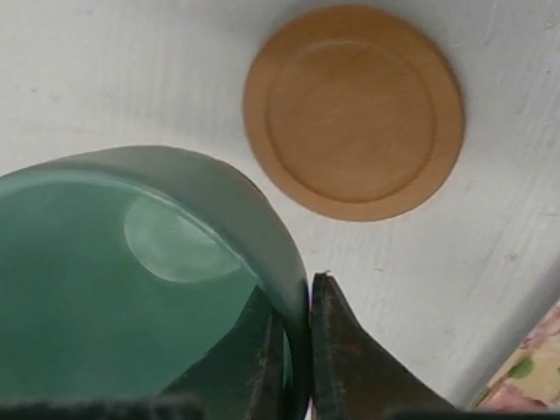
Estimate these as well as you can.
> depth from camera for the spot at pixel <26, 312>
16.1 cm
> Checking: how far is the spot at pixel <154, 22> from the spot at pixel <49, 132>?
8.6 cm
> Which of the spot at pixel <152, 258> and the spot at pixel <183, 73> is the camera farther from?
the spot at pixel <183, 73>
